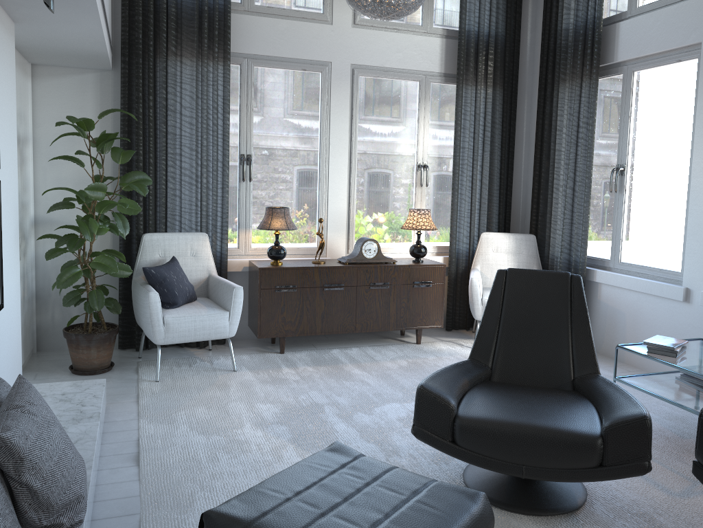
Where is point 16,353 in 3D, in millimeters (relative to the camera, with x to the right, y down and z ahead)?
(-1586, 540, 2883)

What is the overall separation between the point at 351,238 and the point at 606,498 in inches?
110

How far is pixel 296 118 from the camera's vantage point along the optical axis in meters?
4.55

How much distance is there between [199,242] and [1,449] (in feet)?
8.36

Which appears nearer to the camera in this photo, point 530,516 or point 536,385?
point 530,516

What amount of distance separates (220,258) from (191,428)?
5.36ft

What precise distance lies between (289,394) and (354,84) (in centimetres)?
243

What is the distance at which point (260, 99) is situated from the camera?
4.45m

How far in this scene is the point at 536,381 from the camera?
263 centimetres

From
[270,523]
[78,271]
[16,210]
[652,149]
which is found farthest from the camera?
[652,149]

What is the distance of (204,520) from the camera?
1501 millimetres

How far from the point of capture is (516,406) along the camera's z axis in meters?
2.29

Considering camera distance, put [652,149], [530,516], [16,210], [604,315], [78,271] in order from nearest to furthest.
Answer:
[530,516] → [16,210] → [78,271] → [652,149] → [604,315]

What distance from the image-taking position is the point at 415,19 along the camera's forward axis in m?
4.79

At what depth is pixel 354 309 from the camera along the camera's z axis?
4.30 m

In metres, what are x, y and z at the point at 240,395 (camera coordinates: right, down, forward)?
(-0.61, 0.86, 3.35)

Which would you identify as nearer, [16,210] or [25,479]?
[25,479]

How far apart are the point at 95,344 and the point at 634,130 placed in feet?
12.4

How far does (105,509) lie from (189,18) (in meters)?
3.11

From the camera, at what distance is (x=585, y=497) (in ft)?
7.60

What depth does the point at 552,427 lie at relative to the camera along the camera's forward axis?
2119 millimetres

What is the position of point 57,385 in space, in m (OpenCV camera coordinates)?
(-1.45, 0.72, 3.00)
